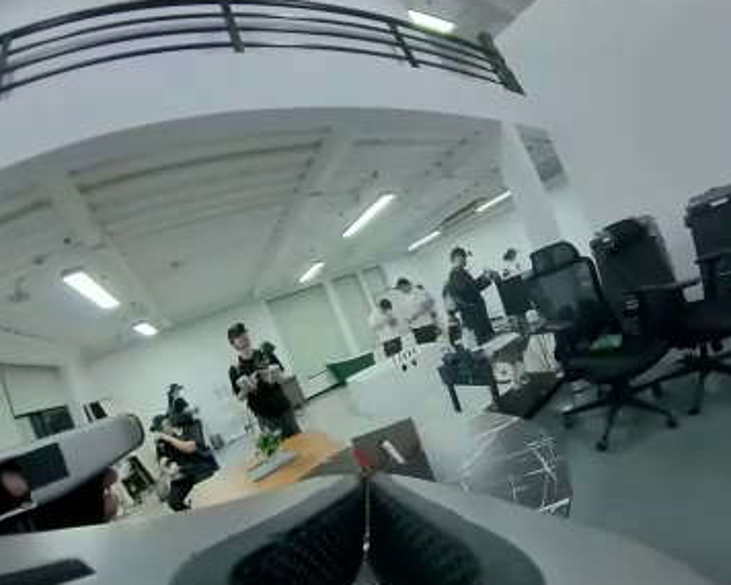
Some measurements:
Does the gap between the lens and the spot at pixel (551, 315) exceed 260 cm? No.
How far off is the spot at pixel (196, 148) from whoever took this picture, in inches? 75.4 in.
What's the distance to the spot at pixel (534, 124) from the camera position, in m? 3.089 m.
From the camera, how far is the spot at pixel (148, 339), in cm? 512.2 cm.
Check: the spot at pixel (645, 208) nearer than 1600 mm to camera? No.
